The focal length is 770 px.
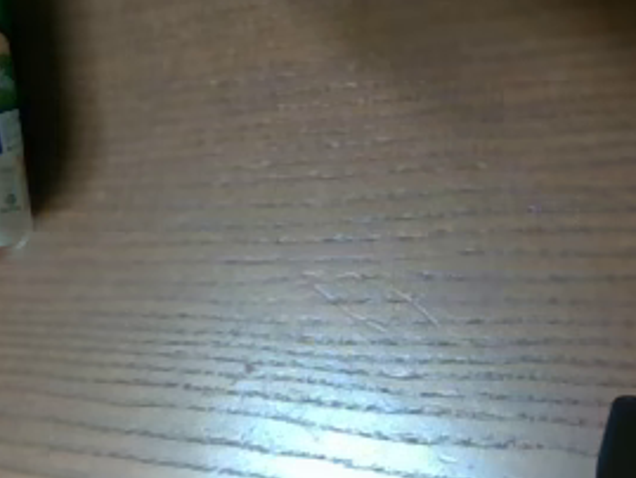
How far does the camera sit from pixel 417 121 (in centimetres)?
19.7

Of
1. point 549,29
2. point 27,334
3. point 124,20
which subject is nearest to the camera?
point 549,29

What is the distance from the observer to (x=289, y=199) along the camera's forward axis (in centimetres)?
20.7

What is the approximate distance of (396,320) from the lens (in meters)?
0.21

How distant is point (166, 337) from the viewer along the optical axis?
221 millimetres

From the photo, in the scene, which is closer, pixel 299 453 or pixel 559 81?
pixel 559 81

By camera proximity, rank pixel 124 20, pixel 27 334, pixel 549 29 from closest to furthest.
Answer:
pixel 549 29, pixel 124 20, pixel 27 334

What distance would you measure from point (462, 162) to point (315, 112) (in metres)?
0.04

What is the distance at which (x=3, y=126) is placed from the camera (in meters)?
0.19

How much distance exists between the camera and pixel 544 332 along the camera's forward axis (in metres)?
0.20

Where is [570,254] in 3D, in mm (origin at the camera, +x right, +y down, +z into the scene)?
(59, 3, 195)

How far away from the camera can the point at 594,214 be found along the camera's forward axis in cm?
19.2

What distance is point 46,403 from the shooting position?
23.4 cm

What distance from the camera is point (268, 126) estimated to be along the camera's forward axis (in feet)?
0.67

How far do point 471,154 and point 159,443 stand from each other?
122 mm

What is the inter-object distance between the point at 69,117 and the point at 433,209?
10.6cm

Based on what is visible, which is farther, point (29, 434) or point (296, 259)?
point (29, 434)

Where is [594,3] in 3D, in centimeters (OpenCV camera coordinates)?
(6.2, -5.4, 18.5)

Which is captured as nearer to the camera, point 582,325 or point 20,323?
point 582,325

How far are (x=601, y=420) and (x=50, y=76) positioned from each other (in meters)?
0.17

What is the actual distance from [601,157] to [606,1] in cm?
3.6

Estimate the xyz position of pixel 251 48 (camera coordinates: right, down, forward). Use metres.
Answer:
(-0.018, -0.051, 0.202)

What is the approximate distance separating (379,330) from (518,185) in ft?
0.17
